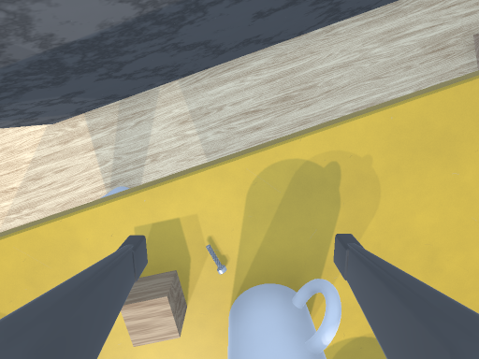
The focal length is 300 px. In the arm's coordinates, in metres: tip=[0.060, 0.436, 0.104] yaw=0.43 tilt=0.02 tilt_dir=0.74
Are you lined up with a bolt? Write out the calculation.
Bolt: pixel (220, 267)
Where the gripper would land: (238, 200)
Offset right in the picture ≈ -0.016 m
Offset up in the picture ≈ -0.056 m
Picture right, in the arm's axes = (cos(yaw), sin(yaw)) = (cos(0.43), sin(0.43)) = (0.909, 0.417)
Picture up, in the arm's axes = (-sin(yaw), cos(yaw)) = (-0.417, 0.909)
Move = offset right × picture right + offset up × picture up = -0.016 × (0.909, 0.417) + (-0.056) × (-0.417, 0.909) = (0.009, -0.058) m
Target = tip + move = (0.060, 0.436) + (0.009, -0.058) = (0.069, 0.378) m
Length of the move = √(0.009² + (-0.058)²) = 0.059 m
Lined up (within 0.02 m)? 0.059 ≥ 0.02, so no
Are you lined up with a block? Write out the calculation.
Block: pixel (154, 308)
Where the gripper would land: (238, 200)
Offset right in the picture ≈ -0.063 m
Offset up in the picture ≈ -0.071 m
Picture right, in the arm's axes = (cos(yaw), sin(yaw)) = (cos(0.43), sin(0.43)) = (0.909, 0.417)
Picture up, in the arm's axes = (-sin(yaw), cos(yaw)) = (-0.417, 0.909)
Move = offset right × picture right + offset up × picture up = -0.063 × (0.909, 0.417) + (-0.071) × (-0.417, 0.909) = (-0.028, -0.091) m
Target = tip + move = (0.060, 0.436) + (-0.028, -0.091) = (0.032, 0.345) m
Length of the move = √((-0.028)² + (-0.091)²) = 0.095 m
Lined up (within 0.02 m)? 0.095 ≥ 0.02, so no
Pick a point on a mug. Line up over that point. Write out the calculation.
Mug: pixel (282, 323)
Where the gripper would land: (238, 200)
Offset right in the picture ≈ 0.029 m
Offset up in the picture ≈ -0.076 m
Picture right, in the arm's axes = (cos(yaw), sin(yaw)) = (cos(0.43), sin(0.43)) = (0.909, 0.417)
Picture up, in the arm's axes = (-sin(yaw), cos(yaw)) = (-0.417, 0.909)
Move = offset right × picture right + offset up × picture up = 0.029 × (0.909, 0.417) + (-0.076) × (-0.417, 0.909) = (0.058, -0.057) m
Target = tip + move = (0.060, 0.436) + (0.058, -0.057) = (0.118, 0.379) m
Length of the move = √(0.058² + (-0.057)²) = 0.081 m
Lined up before moving (within 0.02 m)? 0.081 ≥ 0.02, so no
